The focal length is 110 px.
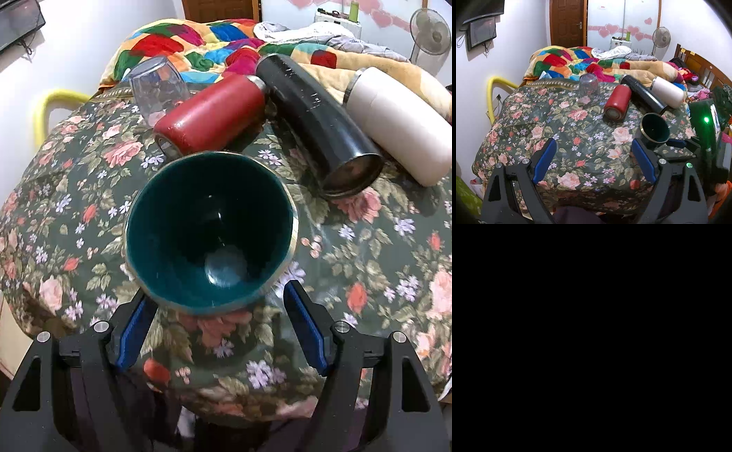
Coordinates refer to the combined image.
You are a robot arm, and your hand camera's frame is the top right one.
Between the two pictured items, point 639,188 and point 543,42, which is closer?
point 639,188

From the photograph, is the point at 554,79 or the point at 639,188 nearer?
the point at 639,188

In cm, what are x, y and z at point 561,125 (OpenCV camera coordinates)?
(-9.3, 4.0, 28.8)

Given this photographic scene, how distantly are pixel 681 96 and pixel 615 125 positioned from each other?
272mm

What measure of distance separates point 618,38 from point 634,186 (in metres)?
2.011

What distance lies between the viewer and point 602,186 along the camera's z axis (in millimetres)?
181

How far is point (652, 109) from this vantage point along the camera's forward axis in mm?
281

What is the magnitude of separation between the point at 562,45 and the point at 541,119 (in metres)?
2.638

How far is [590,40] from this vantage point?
1.750m

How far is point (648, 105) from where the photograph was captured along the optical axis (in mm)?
294

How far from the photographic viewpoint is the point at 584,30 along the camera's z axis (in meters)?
1.566

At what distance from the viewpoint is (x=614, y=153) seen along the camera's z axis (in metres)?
0.234

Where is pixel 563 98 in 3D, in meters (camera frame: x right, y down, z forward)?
(-0.110, -0.047, 0.370)

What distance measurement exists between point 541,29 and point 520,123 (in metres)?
2.515

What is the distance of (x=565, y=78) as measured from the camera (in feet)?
1.958

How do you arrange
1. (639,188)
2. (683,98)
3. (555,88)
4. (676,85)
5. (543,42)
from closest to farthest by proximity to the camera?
(639,188)
(683,98)
(555,88)
(676,85)
(543,42)

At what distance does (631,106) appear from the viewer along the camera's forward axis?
0.335 m

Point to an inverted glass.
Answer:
(588,89)
